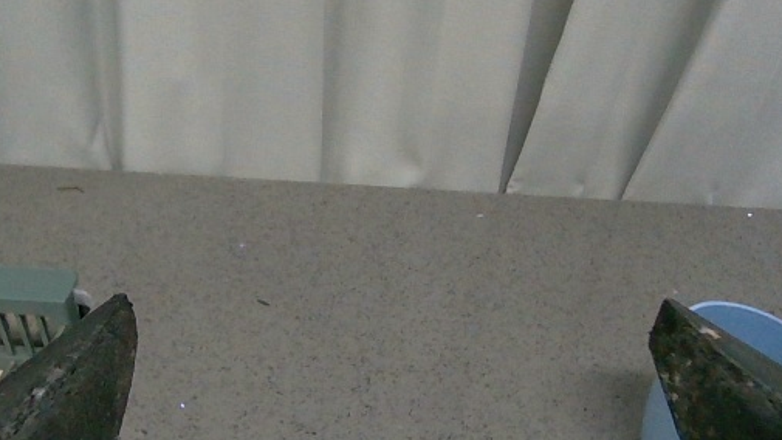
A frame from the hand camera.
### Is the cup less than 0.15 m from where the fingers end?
No.

